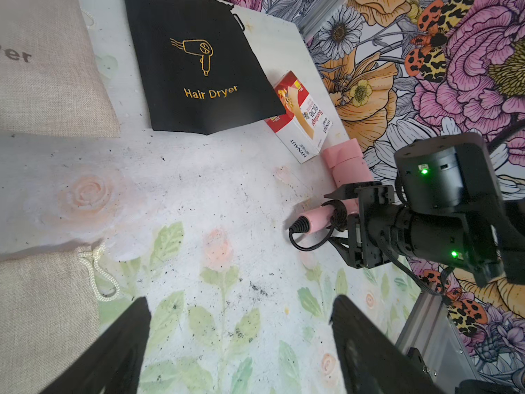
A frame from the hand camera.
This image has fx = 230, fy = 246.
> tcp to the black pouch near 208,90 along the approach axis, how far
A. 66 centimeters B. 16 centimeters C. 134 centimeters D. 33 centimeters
D. 33 centimeters
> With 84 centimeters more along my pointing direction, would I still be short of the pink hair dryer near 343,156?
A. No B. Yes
A. No
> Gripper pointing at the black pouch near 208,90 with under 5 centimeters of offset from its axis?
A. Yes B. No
B. No
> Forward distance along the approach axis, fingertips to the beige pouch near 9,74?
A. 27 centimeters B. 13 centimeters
B. 13 centimeters
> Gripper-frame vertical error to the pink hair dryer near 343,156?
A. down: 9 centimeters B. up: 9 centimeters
A. down: 9 centimeters
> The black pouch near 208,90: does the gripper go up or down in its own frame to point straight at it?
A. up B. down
A. up
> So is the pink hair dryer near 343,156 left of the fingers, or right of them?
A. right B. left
A. right
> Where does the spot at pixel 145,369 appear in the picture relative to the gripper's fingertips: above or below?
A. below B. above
A. below
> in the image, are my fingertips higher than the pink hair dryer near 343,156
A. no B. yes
A. no
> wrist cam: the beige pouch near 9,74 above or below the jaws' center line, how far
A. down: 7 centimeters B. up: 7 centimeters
B. up: 7 centimeters
